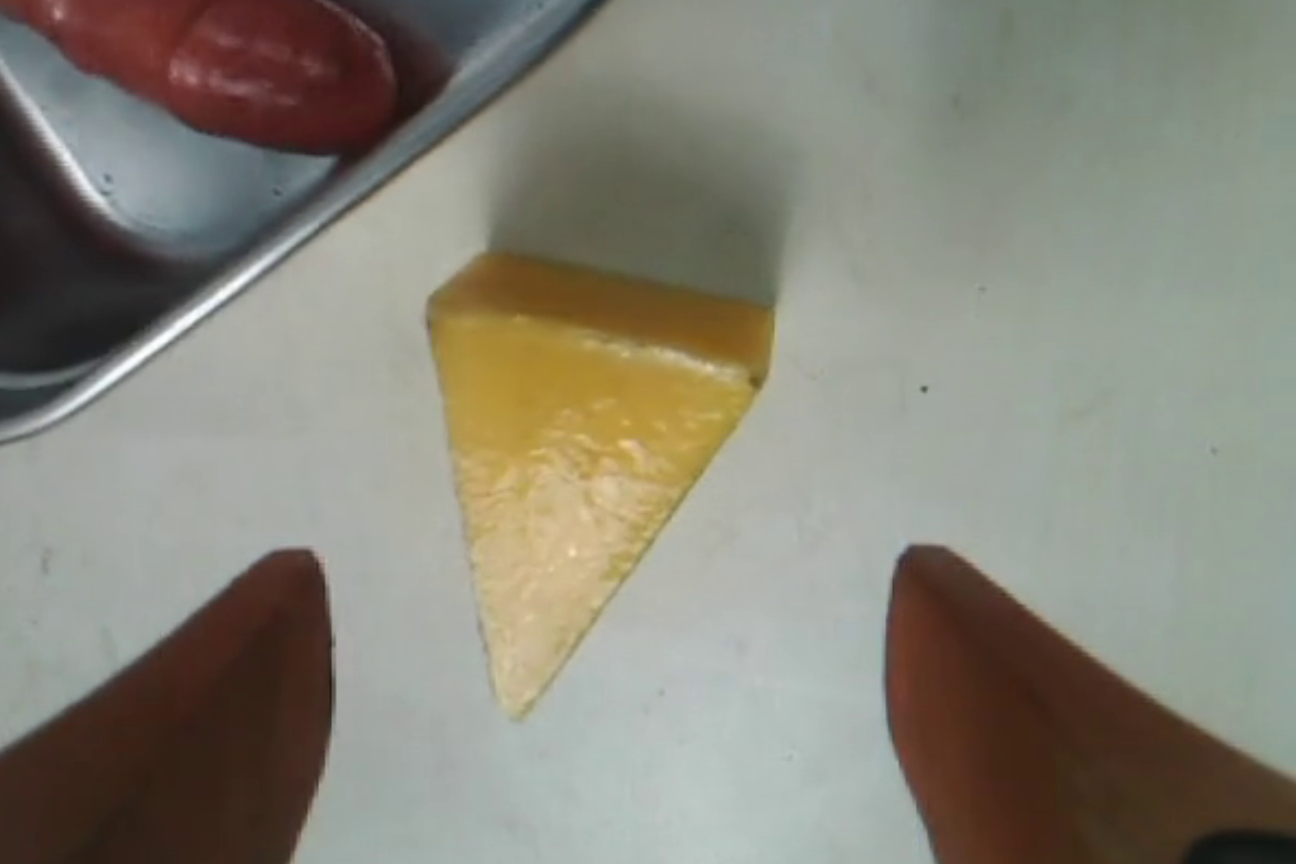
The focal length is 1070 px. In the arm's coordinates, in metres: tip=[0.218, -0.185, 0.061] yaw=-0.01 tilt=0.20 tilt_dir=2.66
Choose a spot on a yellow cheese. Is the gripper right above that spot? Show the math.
Yellow cheese: pixel (588, 439)
Where the gripper would land: (648, 510)
Offset right in the image ~ -0.009 m
Offset up in the image ~ 0.010 m
Image right, in the arm's axes = (cos(yaw), sin(yaw)) = (cos(-0.01), sin(-0.01)) = (1.000, -0.010)
Image up, in the arm's axes = (-sin(yaw), cos(yaw)) = (0.010, 1.000)
Move = offset right * image right + offset up * image up = -0.009 * (1.000, -0.010) + 0.010 * (0.010, 1.000) = (-0.009, 0.010) m
Goal = tip + move = (0.218, -0.185) + (-0.009, 0.010) = (0.209, -0.175) m
Distance to move = sqrt((-0.009)**2 + 0.010**2) = 0.013 m
Lined up (within 0.02 m)? 0.013 < 0.02, so yes
